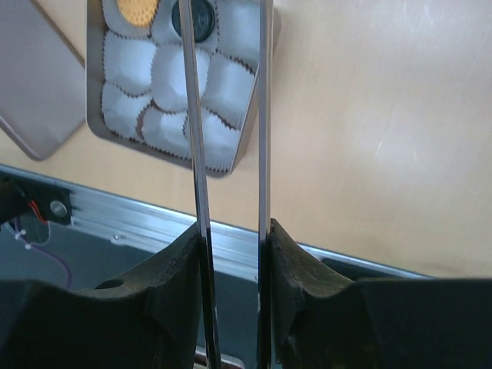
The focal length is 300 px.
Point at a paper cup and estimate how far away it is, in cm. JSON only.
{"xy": [128, 58], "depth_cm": 35.1}
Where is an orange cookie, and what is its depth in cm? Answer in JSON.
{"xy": [139, 11], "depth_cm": 32.2}
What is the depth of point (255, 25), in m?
0.305
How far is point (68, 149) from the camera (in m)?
0.442
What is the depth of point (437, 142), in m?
0.323
